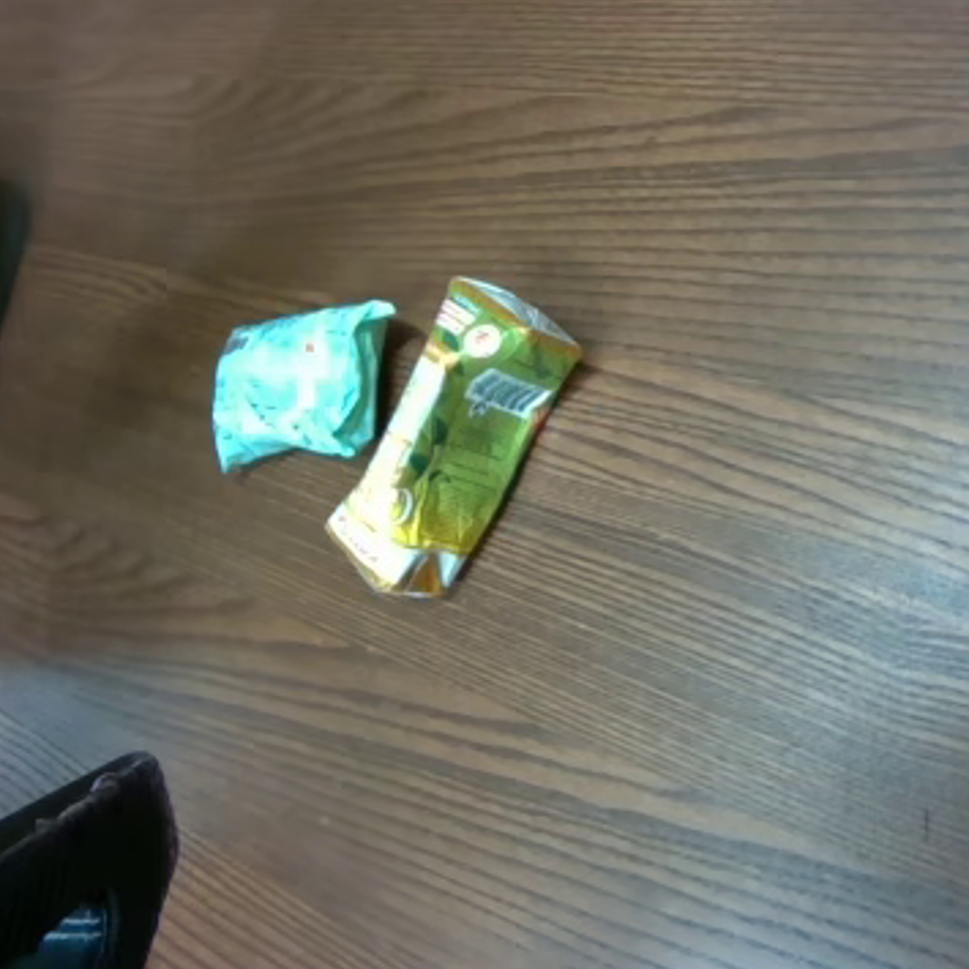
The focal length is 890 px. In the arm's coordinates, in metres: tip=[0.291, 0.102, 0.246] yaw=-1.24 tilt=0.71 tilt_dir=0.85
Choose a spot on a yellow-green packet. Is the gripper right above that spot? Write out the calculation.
Yellow-green packet: at (413, 519)
Spot straight below the gripper: (870, 683)
Gap right in the image: about -0.176 m
Gap up in the image: about 0.065 m
Image right, in the arm's axes = (cos(yaw), sin(yaw)) = (cos(-1.24), sin(-1.24)) = (0.325, -0.946)
Image up, in the arm's axes = (-sin(yaw), cos(yaw)) = (0.946, 0.325)
Move = gap right * image right + gap up * image up = -0.176 * (0.325, -0.946) + 0.065 * (0.946, 0.325) = (0.004, 0.188) m
Goal = tip + move = (0.291, 0.102) + (0.004, 0.188) = (0.295, 0.290) m
Length of the move = sqrt(0.004^2 + 0.188^2) = 0.188 m
Lined up (within 0.02 m)? 0.188 >= 0.02, so no
